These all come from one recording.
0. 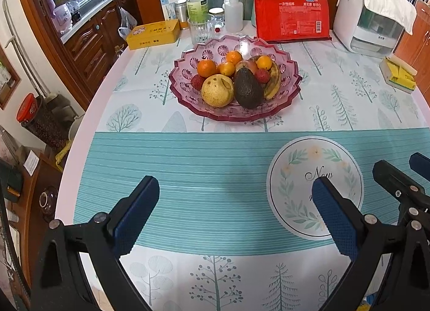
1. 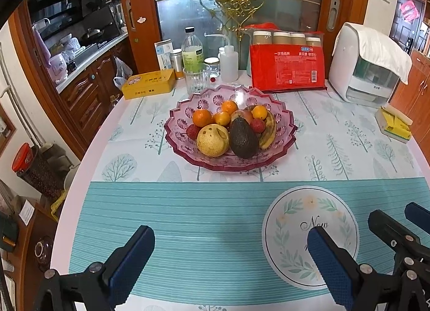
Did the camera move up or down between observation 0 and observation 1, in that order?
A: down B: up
B: up
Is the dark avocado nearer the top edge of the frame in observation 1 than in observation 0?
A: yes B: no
B: no
